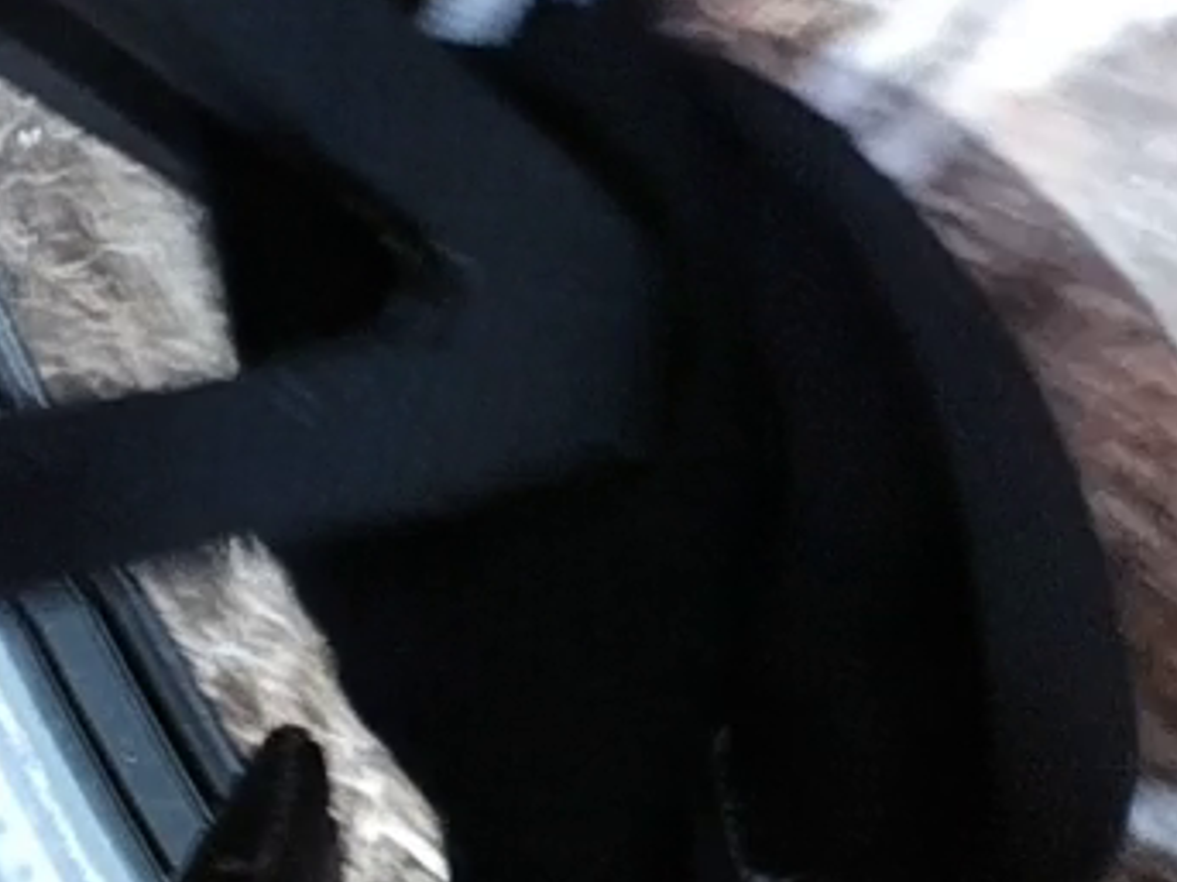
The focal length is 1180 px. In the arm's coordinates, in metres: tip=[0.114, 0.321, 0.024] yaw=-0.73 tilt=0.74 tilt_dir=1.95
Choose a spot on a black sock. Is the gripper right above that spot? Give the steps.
Black sock: pixel (808, 437)
Spot straight below the gripper: (522, 782)
Error right in the image ≈ 0.014 m
Error up in the image ≈ 0.026 m
Image right, in the arm's axes = (cos(yaw), sin(yaw)) = (cos(-0.73), sin(-0.73)) = (0.745, -0.667)
Image up, in the arm's axes = (-sin(yaw), cos(yaw)) = (0.667, 0.745)
Move = error right × image right + error up × image up = 0.014 × (0.745, -0.667) + 0.026 × (0.667, 0.745) = (0.028, 0.010) m
New position = tip + move = (0.114, 0.321) + (0.028, 0.010) = (0.142, 0.331) m
Distance to move = √(0.028² + 0.010²) = 0.030 m
Lined up (within 0.02 m)? 0.030 ≥ 0.02, so no
